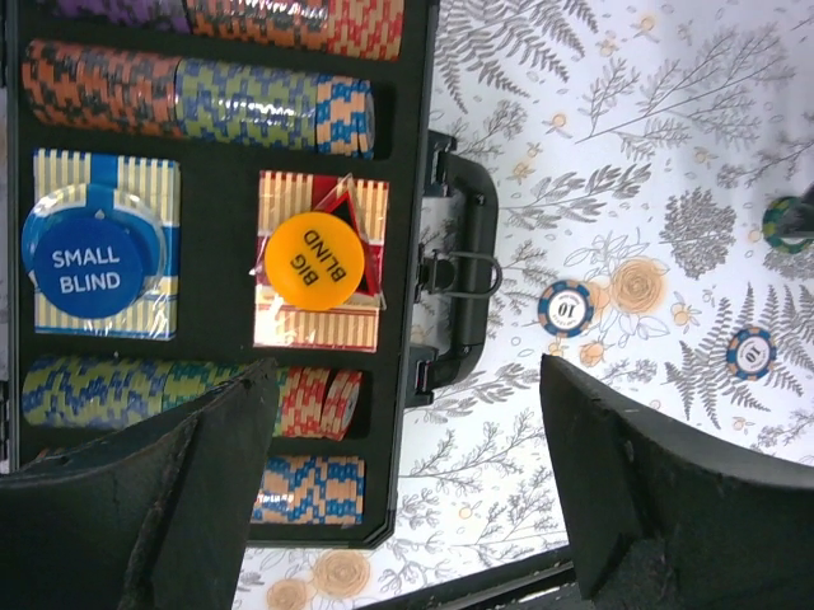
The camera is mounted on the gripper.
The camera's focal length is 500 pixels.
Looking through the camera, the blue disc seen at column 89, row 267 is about 23.3 centimeters away.
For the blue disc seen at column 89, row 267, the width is 4.9 centimeters.
